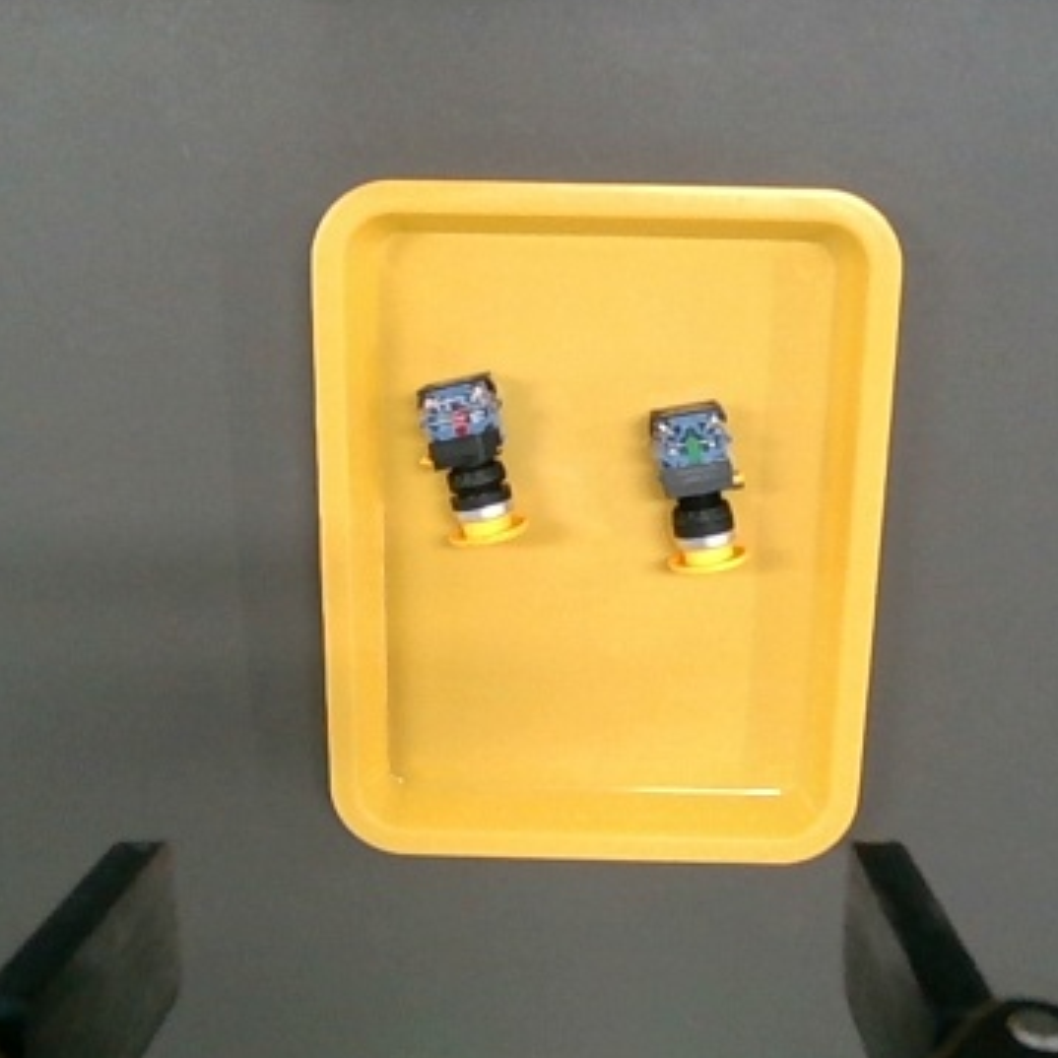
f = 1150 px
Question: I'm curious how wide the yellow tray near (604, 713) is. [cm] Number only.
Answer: 26.7

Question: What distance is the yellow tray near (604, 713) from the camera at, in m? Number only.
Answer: 0.595

